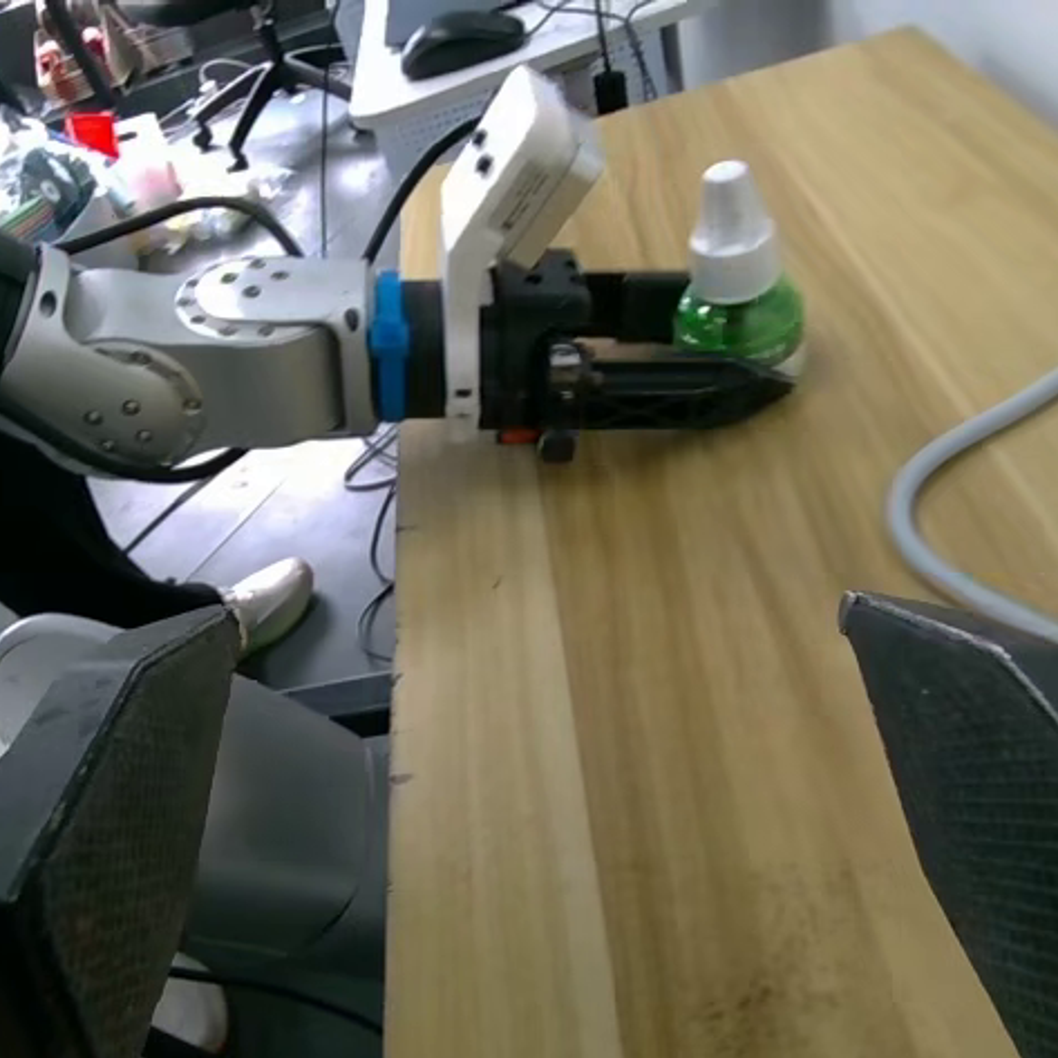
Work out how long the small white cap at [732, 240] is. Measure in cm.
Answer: 4.6
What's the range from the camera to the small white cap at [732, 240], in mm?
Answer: 295
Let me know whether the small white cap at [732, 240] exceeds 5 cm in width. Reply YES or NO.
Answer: NO
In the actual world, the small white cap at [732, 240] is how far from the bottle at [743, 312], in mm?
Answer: 25
